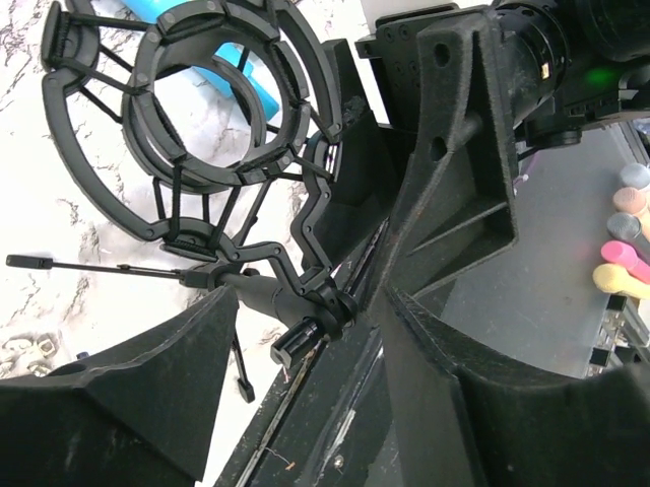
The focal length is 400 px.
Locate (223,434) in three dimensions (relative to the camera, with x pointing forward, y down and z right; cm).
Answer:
(10.2, 4.8, -2.7)

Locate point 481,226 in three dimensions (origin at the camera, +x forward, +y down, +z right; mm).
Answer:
(188, -10, 73)

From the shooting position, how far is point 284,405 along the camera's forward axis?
1.182ft

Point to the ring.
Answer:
[204, 113]

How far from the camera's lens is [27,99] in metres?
0.249

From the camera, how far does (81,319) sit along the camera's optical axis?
267mm

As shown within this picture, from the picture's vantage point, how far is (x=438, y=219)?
6.86 inches

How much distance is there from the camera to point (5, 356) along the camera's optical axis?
0.799ft

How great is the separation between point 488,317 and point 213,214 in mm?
381

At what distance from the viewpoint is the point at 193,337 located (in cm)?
9.7

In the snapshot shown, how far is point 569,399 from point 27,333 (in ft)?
1.006

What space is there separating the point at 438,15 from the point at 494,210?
0.081 meters

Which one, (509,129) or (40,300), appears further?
(40,300)

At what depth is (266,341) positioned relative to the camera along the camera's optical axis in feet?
1.134

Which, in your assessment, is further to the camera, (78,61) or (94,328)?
(94,328)

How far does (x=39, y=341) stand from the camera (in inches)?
10.00

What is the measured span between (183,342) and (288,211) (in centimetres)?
26.8

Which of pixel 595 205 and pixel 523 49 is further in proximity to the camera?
pixel 595 205
